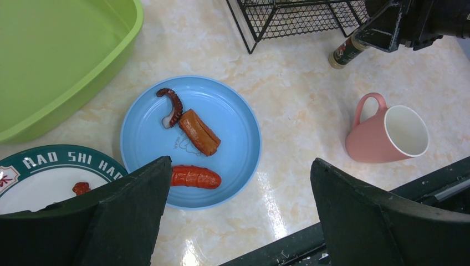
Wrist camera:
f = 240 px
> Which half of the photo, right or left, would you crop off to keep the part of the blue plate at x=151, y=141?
Right.
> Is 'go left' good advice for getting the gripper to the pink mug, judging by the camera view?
No.
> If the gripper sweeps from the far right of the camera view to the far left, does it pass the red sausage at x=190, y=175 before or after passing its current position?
After.
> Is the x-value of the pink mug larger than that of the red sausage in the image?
Yes.
